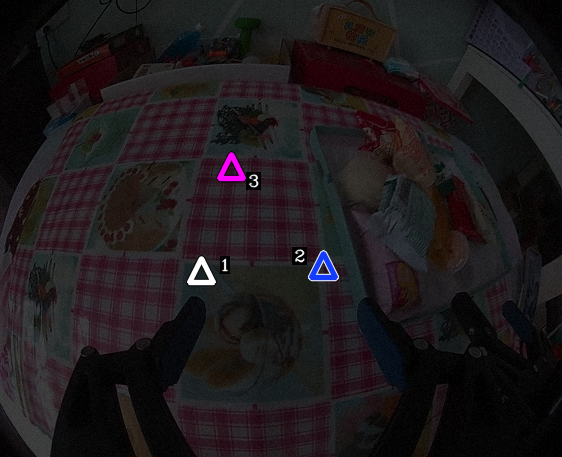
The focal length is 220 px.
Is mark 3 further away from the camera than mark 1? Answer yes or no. Yes.
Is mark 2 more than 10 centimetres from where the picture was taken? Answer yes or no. Yes.
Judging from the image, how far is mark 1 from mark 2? Roughly 10.5 centimetres.
